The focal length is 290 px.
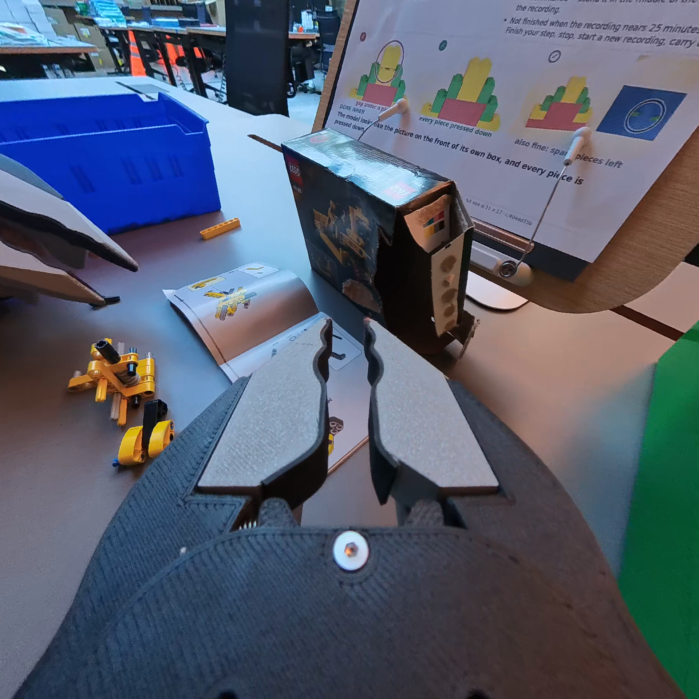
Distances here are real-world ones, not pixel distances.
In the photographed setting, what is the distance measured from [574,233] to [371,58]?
0.794 feet

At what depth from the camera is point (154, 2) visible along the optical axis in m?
4.865

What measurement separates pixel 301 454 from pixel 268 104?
161.7 centimetres

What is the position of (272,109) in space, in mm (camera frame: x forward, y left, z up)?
(1238, 325, 1015)

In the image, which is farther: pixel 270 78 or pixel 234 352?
pixel 270 78

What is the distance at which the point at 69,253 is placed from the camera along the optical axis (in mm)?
237

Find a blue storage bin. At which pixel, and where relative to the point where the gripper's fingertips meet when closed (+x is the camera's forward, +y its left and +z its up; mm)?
(113,162), offset (163, 253, 187)

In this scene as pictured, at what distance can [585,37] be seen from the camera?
0.598 feet

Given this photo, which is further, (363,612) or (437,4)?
(437,4)

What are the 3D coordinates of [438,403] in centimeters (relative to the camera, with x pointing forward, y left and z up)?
(8.6, -2.6, -1.6)

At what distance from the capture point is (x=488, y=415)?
82 mm

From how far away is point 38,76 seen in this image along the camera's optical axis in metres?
1.961

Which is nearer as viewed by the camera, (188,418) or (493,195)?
(188,418)

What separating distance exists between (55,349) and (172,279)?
11.3 cm

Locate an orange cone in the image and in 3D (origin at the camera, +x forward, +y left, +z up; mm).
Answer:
[136,55], at (4372, 3178, 4388)

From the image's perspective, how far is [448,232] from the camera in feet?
0.611

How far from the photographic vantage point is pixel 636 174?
17.8cm

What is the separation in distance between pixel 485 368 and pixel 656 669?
0.213 metres

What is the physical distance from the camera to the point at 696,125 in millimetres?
161
